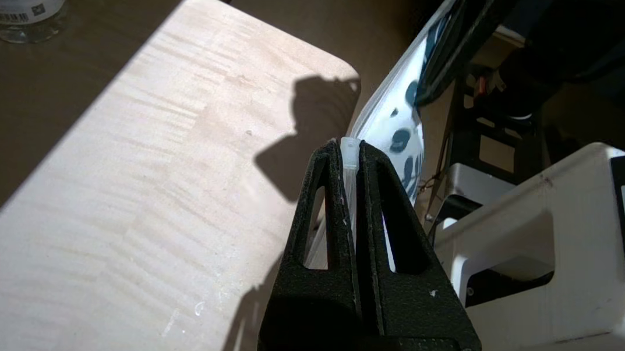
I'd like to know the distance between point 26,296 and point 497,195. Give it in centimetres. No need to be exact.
approx. 50 cm
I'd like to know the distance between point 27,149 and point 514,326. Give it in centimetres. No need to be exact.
approx. 38 cm
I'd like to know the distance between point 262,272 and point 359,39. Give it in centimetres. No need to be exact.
approx. 148 cm
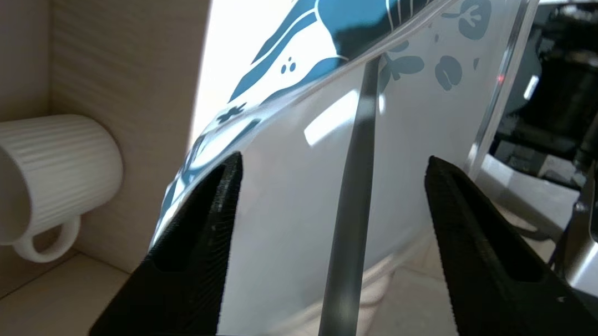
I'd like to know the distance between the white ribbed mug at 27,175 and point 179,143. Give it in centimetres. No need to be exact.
approx. 11 cm
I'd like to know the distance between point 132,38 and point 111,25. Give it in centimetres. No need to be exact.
approx. 2 cm
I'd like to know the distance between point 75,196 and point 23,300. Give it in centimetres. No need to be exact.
approx. 12 cm
